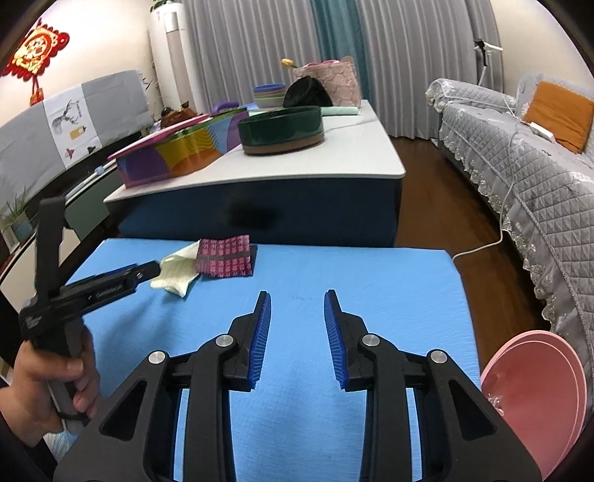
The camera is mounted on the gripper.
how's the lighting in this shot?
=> bright and fairly even indoor light
Which of the surface at x=297, y=372 or the surface at x=468, y=267 is the shorter distance from the camera?
=> The surface at x=297, y=372
What's the camera depth reading for the surface at x=402, y=66?
=> 51.1 in
Which would the camera see as farther away: the surface at x=192, y=346 or the surface at x=244, y=343?
=> The surface at x=192, y=346
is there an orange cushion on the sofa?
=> Yes, an orange cushion is resting on the grey quilted sofa.
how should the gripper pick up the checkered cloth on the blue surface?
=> pinch a raised fold gently
distance from camera to the point at x=334, y=163?
=> 10.2 in
